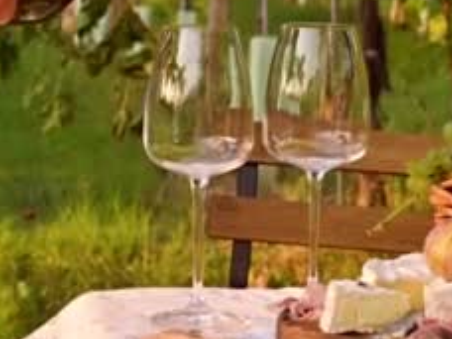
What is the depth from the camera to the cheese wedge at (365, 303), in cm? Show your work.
Edges: (325, 293), (411, 308)
Actual size across the view ≈ 10.2 cm
Size in pixels = sqrt((411 - 325)^2 + (308 - 293)^2) = 87 px
Focal length ≈ 1880 px
Depth = focal length * actual size / size in pixels = 1880 * 10.2 / 87 = 220.4 cm
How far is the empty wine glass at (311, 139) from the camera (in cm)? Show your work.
Edges: (316, 23), (316, 285)
Actual size across the view ≈ 31.2 cm
Size in pixels = 285 - 23 = 262 px
Depth = focal length * actual size / size in pixels = 1880 * 31.2 / 262 = 223.9 cm
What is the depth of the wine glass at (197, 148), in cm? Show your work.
Edges: (197, 25), (197, 330)
Actual size across the view ≈ 35.1 cm
Size in pixels = 330 - 25 = 305 px
Depth = focal length * actual size / size in pixels = 1880 * 35.1 / 305 = 216.4 cm
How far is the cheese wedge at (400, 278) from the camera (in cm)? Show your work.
Edges: (362, 265), (424, 296)
Actual size across the view ≈ 8.6 cm
Size in pixels = sqrt((424 - 362)^2 + (296 - 265)^2) = 69 px
Depth = focal length * actual size / size in pixels = 1880 * 8.6 / 69 = 234.3 cm
